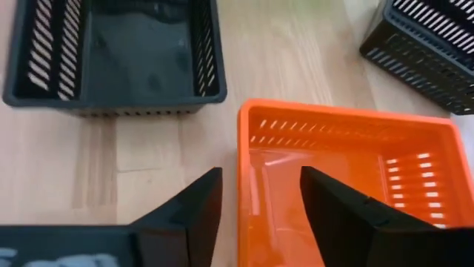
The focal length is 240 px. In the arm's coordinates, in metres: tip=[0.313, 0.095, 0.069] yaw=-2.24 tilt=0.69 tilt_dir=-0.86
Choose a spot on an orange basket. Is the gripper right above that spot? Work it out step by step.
Orange basket: at (392, 154)
Where the gripper would land: (235, 190)
Error right in the image ≈ 0.133 m
Error up in the image ≈ 0.032 m
Image right, in the arm's axes = (cos(yaw), sin(yaw)) = (cos(-2.24), sin(-2.24)) = (-0.620, -0.784)
Image up, in the arm's axes = (-sin(yaw), cos(yaw)) = (0.784, -0.620)
Move = error right · image right + error up · image up = 0.133 · (-0.620, -0.784) + 0.032 · (0.784, -0.620) = (-0.057, -0.124) m
New position = tip + move = (0.313, 0.095) + (-0.057, -0.124) = (0.256, -0.029) m
Distance to move = √((-0.057)² + (-0.124)²) = 0.136 m
Lined up (within 0.02 m)? 0.136 ≥ 0.02, so no
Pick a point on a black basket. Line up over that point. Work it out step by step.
Black basket: at (114, 58)
Where the gripper would land: (235, 190)
Error right in the image ≈ -0.096 m
Error up in the image ≈ 0.096 m
Image right, in the arm's axes = (cos(yaw), sin(yaw)) = (cos(-2.24), sin(-2.24)) = (-0.620, -0.784)
Image up, in the arm's axes = (-sin(yaw), cos(yaw)) = (0.784, -0.620)
Move = error right · image right + error up · image up = -0.096 · (-0.620, -0.784) + 0.096 · (0.784, -0.620) = (0.135, 0.016) m
New position = tip + move = (0.313, 0.095) + (0.135, 0.016) = (0.448, 0.111) m
Distance to move = √(0.135² + 0.016²) = 0.136 m
Lined up to begin with (within 0.02 m)? 0.136 ≥ 0.02, so no
